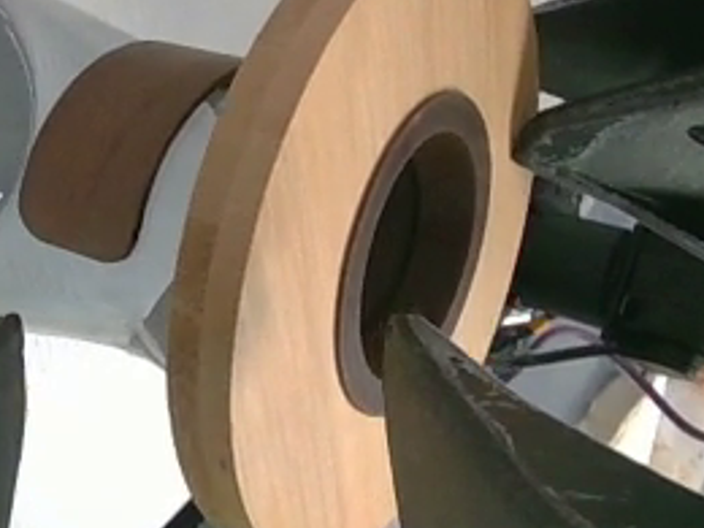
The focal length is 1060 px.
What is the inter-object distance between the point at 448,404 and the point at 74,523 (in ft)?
0.931

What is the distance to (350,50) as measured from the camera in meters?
0.159

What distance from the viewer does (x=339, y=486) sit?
0.194m

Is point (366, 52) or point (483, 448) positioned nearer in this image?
point (483, 448)

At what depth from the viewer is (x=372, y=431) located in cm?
20.1

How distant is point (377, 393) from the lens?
20.0 cm

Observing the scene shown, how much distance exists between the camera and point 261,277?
15.3cm

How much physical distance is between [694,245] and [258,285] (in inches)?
5.37

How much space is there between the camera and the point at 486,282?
0.776 feet

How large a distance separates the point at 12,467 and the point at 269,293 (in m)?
0.045

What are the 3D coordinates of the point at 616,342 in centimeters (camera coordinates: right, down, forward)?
(14.8, 4.4, 63.0)

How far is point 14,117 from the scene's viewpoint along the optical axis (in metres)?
0.288

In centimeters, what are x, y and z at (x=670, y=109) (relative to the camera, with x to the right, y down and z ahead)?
(6.4, -3.2, 22.4)

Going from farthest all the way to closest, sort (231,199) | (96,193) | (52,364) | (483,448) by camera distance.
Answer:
(52,364), (96,193), (231,199), (483,448)

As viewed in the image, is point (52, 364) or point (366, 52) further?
point (52, 364)

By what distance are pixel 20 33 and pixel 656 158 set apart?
6.62 inches

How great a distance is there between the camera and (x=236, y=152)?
0.149 metres

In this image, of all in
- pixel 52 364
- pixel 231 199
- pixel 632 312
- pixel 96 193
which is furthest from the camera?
pixel 632 312

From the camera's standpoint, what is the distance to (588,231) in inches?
25.30

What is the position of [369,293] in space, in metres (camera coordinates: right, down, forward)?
(0.003, 0.006, 0.210)

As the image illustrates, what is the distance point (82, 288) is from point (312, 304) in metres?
0.060

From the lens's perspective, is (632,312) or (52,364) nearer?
(52,364)
